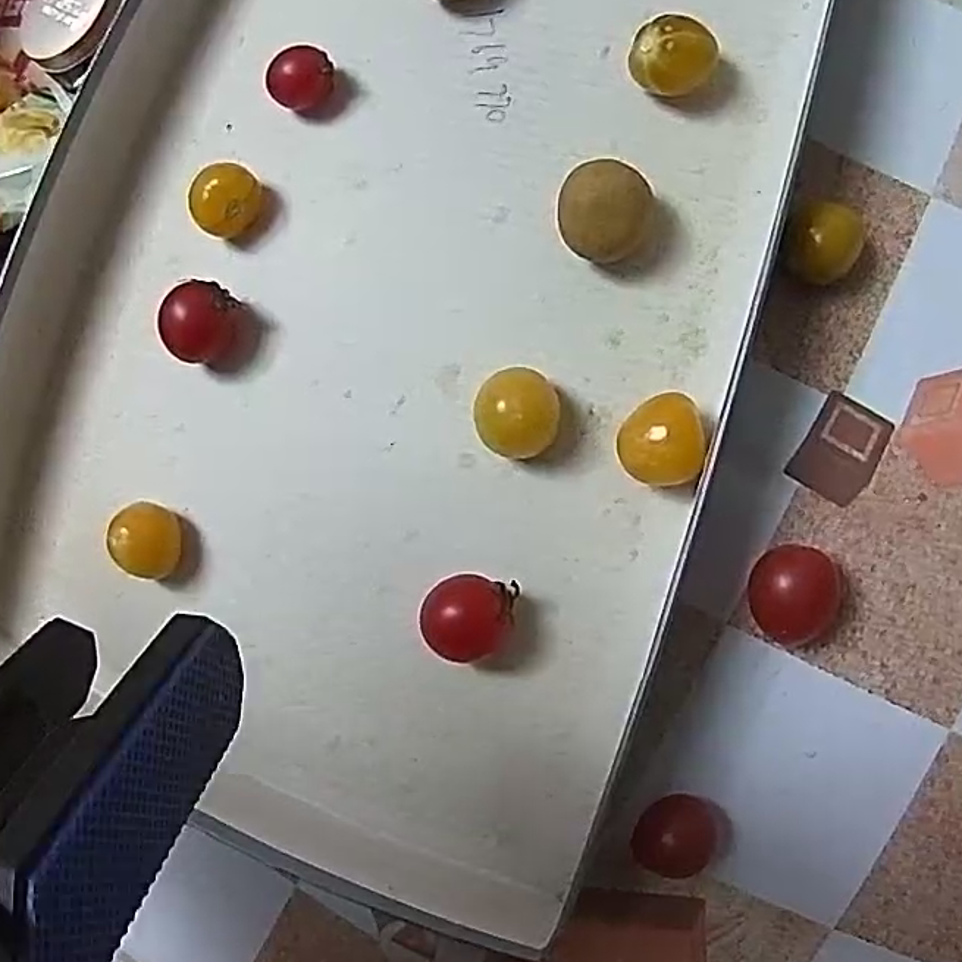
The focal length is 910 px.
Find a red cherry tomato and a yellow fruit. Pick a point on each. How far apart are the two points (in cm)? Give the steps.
Red cherry tomato: pixel (796, 586), depth: about 20.3 cm
Yellow fruit: pixel (821, 235), depth: about 21.9 cm
Difference in the image plane: about 8.4 cm
Depth difference = 21.9 - 20.3 = 1.6 cm
Straight-line distance = sqrt(difference in the image plane^2 + depth difference^2) = sqrt(8.4^2 + 1.6^2) = 8.6 cm
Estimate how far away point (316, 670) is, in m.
0.224
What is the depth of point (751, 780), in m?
0.212
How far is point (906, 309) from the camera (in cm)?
23.2
